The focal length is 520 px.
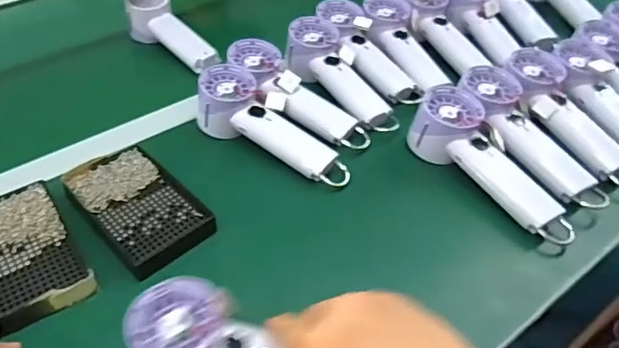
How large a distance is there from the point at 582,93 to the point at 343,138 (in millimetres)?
290

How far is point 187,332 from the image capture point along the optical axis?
14.79 inches

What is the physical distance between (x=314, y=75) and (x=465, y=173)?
8.78 inches

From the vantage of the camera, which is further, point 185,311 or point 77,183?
point 77,183

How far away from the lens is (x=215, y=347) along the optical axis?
1.204 ft

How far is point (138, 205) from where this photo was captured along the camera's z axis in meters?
0.499

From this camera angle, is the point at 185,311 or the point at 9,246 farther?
the point at 9,246

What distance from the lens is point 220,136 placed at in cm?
59.5

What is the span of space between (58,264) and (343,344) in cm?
28.6

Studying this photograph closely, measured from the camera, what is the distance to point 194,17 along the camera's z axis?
5.587 feet

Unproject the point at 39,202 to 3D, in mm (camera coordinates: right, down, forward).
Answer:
(-263, 28, 482)

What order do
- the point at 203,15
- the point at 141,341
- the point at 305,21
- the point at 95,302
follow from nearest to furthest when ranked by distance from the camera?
the point at 141,341 → the point at 95,302 → the point at 305,21 → the point at 203,15

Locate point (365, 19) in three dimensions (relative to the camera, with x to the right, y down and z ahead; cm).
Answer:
(7.1, -20.3, 70.0)

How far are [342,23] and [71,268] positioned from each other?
1.548 ft

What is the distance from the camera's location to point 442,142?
0.579 meters

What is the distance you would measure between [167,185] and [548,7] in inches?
27.29

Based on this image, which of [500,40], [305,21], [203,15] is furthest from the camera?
[203,15]

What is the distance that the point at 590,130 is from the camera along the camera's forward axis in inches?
24.41

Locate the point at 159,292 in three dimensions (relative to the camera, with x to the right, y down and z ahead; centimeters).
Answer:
(-11.4, 8.9, 38.5)

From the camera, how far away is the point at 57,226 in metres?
0.470

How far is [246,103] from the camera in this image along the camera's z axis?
57.9 centimetres

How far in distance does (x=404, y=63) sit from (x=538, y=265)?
0.310 metres

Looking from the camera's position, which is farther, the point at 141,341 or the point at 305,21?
the point at 305,21
